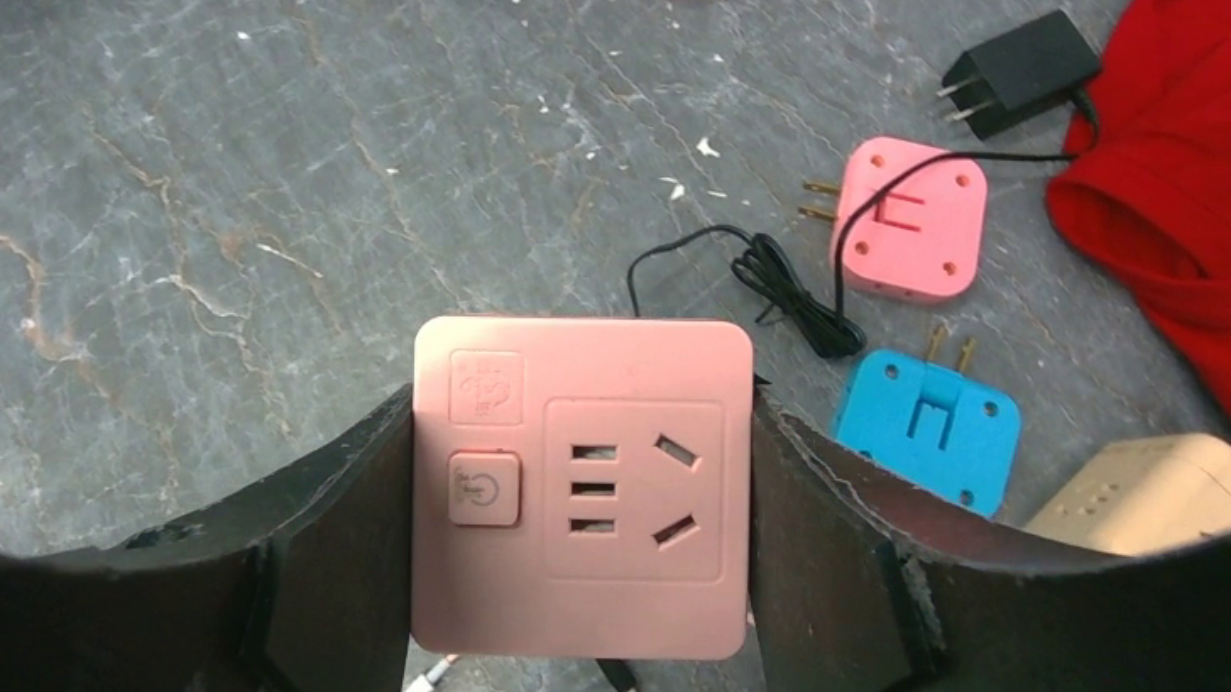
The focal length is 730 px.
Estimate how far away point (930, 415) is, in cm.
28.1
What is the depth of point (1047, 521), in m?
0.267
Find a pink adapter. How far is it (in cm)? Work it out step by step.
Pixel: (582, 413)
Endpoints: (578, 655), (584, 320)
Size in the image = √((584 − 578)² + (655 − 320)²) = 335 px
True size ≈ 5.6 cm
Depth = focal length × true size ÷ size in the image = 730 × 5.6 ÷ 335 = 12.2 cm
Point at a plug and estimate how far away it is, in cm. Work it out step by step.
Pixel: (1015, 75)
Endpoints: (998, 35), (1034, 116)
Size in the image = √((1034 − 998)² + (116 − 35)²) = 89 px
True size ≈ 3.7 cm
Depth = focal length × true size ÷ size in the image = 730 × 3.7 ÷ 89 = 30.3 cm
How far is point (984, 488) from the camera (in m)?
0.272
